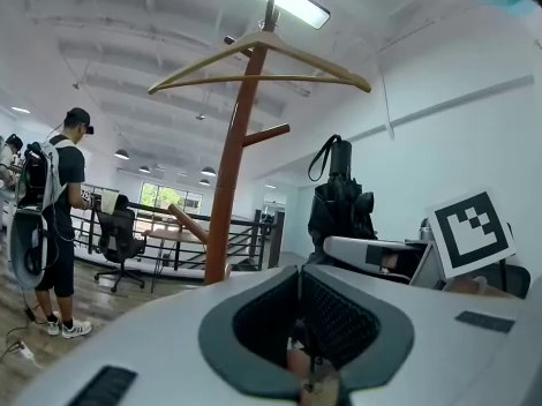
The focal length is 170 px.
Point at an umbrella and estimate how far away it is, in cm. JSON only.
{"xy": [339, 200], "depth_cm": 21.2}
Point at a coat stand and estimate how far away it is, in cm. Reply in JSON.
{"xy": [233, 180], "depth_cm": 27.3}
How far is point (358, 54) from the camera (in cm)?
203.0
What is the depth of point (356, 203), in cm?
21.2
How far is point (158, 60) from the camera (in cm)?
222.2
